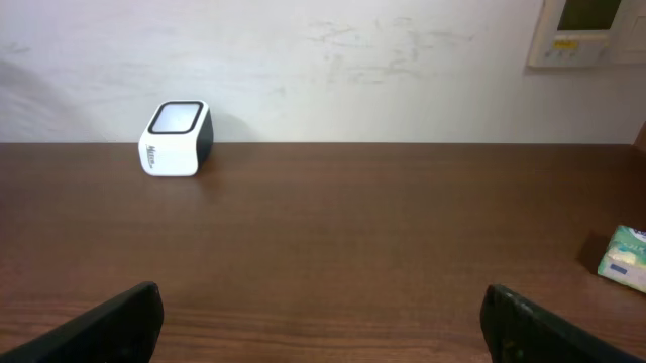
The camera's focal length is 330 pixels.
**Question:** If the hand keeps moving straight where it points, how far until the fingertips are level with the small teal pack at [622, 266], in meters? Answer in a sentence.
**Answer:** Projected onto the approach axis, the distance from the fingertips to the small teal pack at [622, 266] comes to 0.179 m.

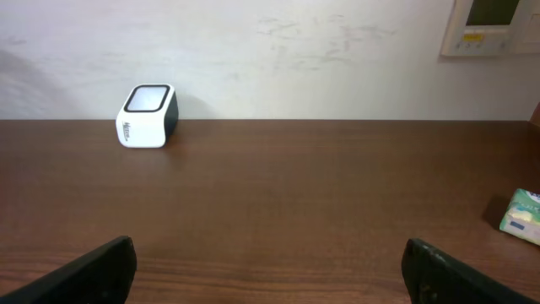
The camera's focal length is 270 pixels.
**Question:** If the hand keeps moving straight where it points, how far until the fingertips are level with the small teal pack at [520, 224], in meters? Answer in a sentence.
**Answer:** Projected onto the approach axis, the distance from the fingertips to the small teal pack at [520, 224] comes to 0.179 m.

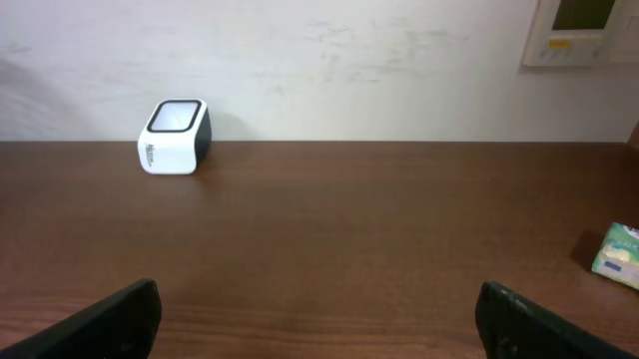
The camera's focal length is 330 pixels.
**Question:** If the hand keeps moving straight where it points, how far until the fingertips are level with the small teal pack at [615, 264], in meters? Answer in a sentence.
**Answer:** Projected onto the approach axis, the distance from the fingertips to the small teal pack at [615, 264] comes to 0.179 m.

